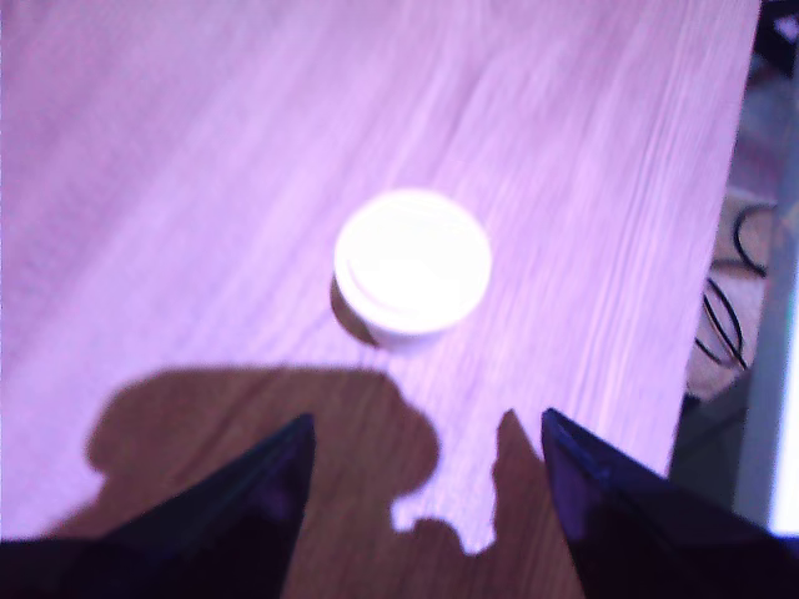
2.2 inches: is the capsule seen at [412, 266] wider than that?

no

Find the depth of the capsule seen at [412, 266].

About 13.2 centimeters from the camera.

